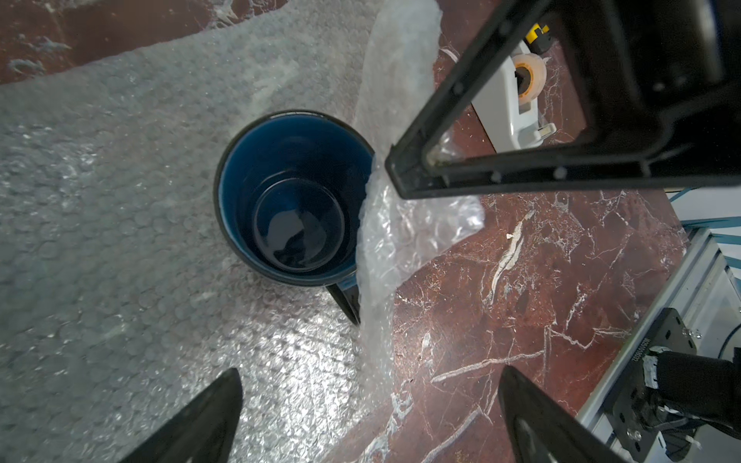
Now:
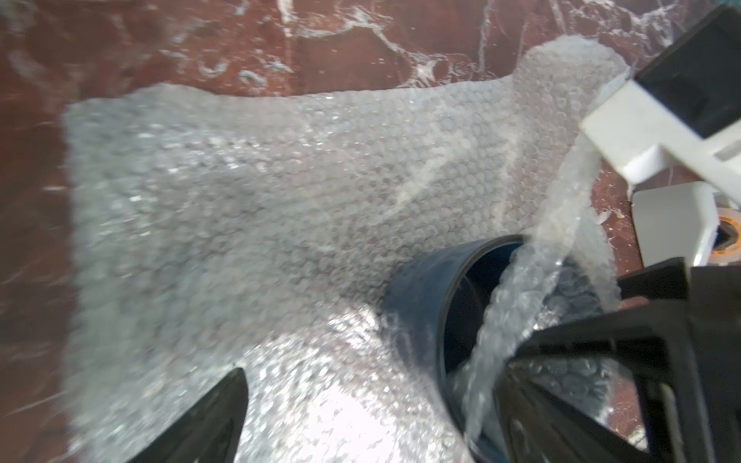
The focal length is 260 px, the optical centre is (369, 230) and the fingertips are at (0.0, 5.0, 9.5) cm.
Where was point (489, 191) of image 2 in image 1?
[323, 106]
